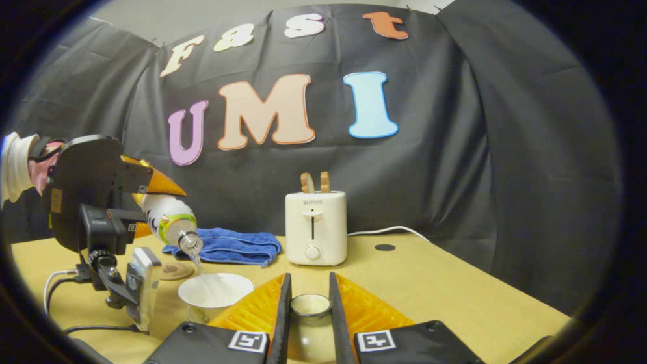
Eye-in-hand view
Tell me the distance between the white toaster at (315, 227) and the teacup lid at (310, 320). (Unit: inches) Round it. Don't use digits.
thirteen inches
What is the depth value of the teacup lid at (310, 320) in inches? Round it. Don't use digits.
four inches
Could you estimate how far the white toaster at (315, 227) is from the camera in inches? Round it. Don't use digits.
sixteen inches
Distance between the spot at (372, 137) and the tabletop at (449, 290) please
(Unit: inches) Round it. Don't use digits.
twenty-four inches
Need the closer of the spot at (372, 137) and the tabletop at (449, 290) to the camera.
the tabletop at (449, 290)
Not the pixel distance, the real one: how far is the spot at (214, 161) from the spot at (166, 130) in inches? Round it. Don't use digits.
sixteen inches
